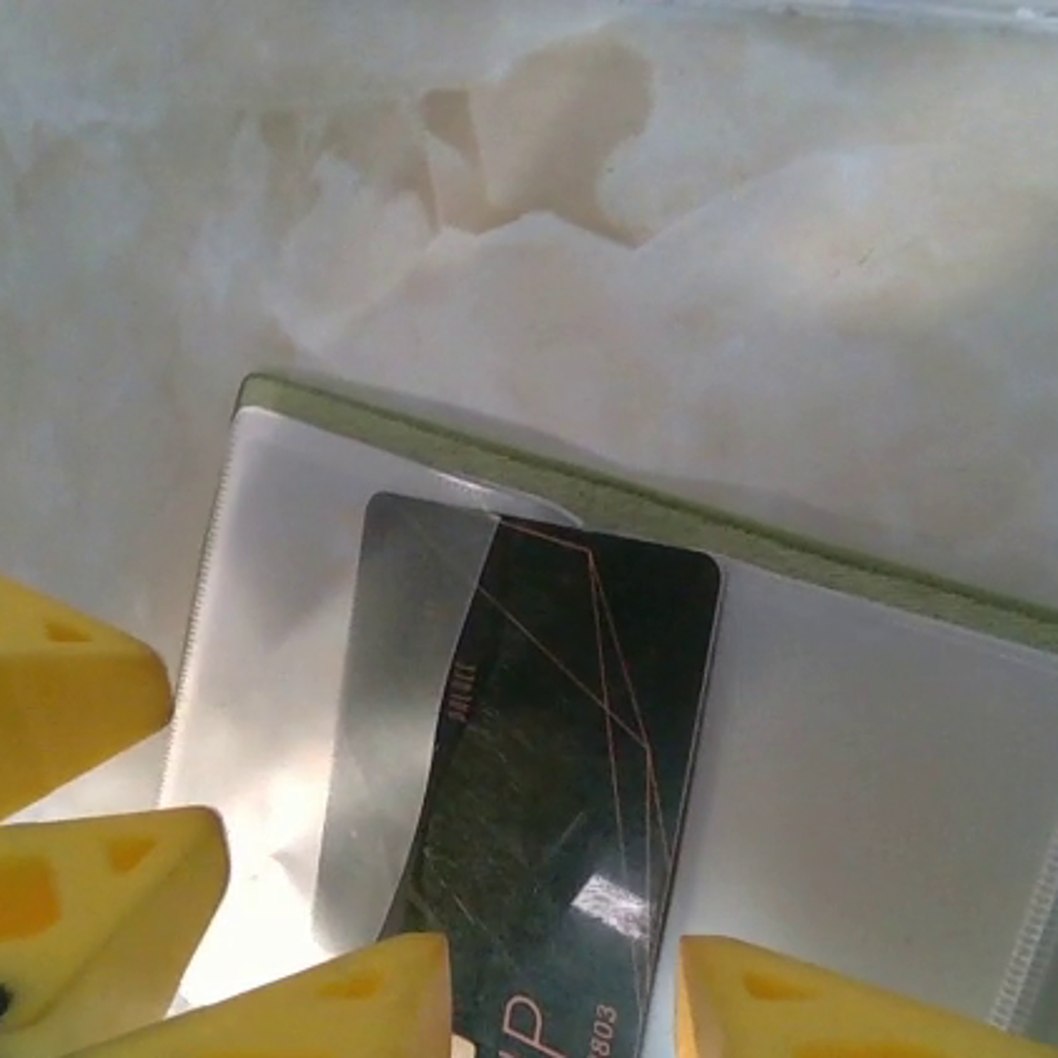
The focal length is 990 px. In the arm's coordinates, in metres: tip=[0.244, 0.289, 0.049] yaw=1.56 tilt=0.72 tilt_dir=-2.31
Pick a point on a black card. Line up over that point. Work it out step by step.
Black card: at (562, 733)
Spot straight below the gripper: (721, 893)
Gap right in the picture ≈ -0.018 m
Gap up in the picture ≈ 0.020 m
Picture right, in the arm's axes = (cos(yaw), sin(yaw)) = (cos(1.56), sin(1.56)) = (0.011, 1.000)
Picture up, in the arm's axes = (-sin(yaw), cos(yaw)) = (-1.000, 0.011)
Move = gap right × picture right + gap up × picture up = -0.018 × (0.011, 1.000) + 0.020 × (-1.000, 0.011) = (-0.020, -0.018) m
Target = tip + move = (0.244, 0.289) + (-0.020, -0.018) = (0.224, 0.271) m
Distance to move = √((-0.020)² + (-0.018)²) = 0.027 m
Already lined up (within 0.02 m)? 0.027 ≥ 0.02, so no
